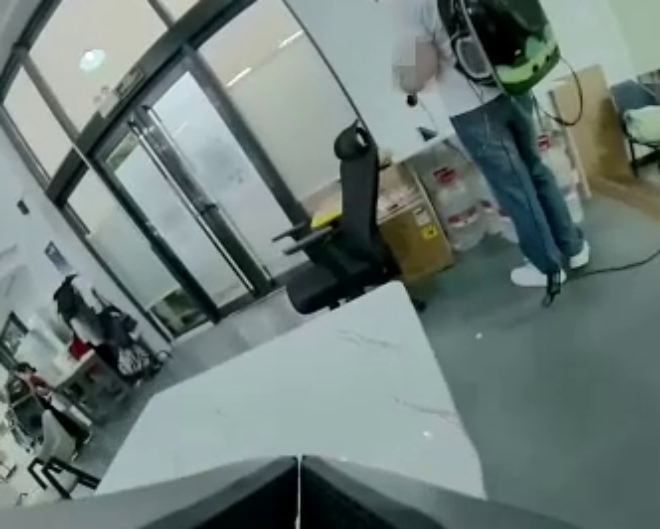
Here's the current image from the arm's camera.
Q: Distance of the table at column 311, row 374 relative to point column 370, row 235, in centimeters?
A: 108.9 centimeters.
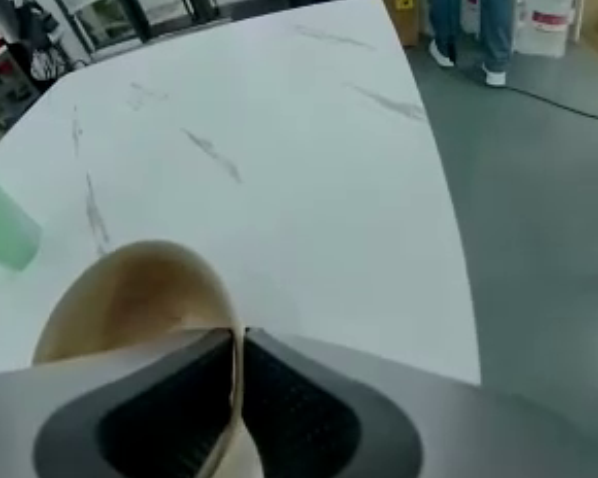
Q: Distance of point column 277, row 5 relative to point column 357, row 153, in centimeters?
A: 142.8 centimeters.
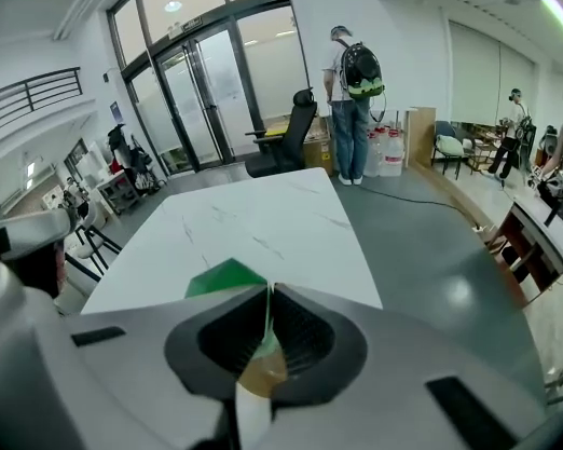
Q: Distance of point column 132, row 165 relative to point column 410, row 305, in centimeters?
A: 443.2 centimeters.
